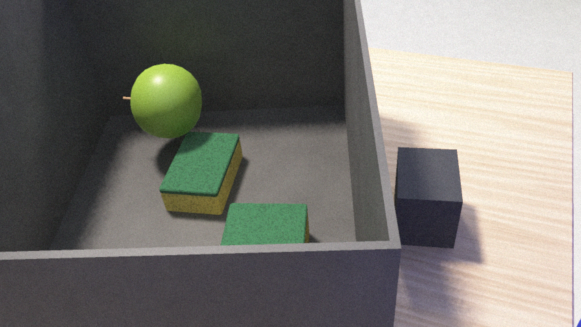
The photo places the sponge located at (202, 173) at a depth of 52.4 cm.
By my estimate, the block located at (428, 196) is 44.3 cm from the camera.
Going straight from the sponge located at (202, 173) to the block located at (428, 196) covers 21.8 cm.
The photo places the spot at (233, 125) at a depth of 63.1 cm.
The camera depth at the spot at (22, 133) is 47.1 cm.
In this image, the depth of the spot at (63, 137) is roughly 54.5 cm.
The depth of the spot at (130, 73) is 62.2 cm.
